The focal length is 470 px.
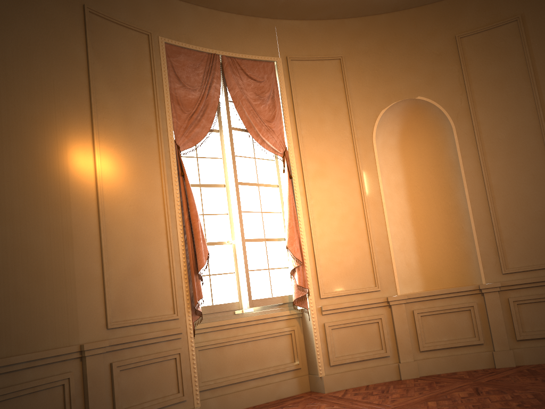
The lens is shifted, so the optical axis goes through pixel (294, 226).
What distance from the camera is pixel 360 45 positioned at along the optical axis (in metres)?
5.70

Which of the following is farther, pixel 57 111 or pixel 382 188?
pixel 382 188

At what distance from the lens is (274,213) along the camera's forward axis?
532 cm

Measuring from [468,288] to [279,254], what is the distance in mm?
2106

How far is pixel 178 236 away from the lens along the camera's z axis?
4433 mm

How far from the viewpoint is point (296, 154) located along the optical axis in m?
5.32

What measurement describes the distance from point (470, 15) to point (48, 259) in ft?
16.9

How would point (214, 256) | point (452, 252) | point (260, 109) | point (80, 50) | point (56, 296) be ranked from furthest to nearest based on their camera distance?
point (452, 252)
point (260, 109)
point (214, 256)
point (80, 50)
point (56, 296)

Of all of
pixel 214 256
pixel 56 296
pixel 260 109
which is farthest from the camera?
pixel 260 109

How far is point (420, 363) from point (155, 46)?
429cm

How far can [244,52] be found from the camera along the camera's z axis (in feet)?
17.4

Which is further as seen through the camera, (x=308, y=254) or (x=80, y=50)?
(x=308, y=254)

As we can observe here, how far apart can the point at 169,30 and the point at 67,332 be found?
313 centimetres

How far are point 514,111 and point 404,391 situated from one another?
3265mm

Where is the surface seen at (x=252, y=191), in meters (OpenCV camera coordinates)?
(-0.46, -0.38, 5.18)

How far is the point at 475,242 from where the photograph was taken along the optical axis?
5247 mm

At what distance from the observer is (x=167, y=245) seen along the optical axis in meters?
4.34

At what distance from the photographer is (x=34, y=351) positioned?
3.19 meters

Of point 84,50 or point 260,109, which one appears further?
point 260,109

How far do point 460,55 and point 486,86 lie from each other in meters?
0.48

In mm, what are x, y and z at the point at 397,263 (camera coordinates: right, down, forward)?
(1209, 434, 5541)

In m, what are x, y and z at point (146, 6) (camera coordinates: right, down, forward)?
(-1.47, -2.19, 4.71)

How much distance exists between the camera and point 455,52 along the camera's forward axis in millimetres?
5537
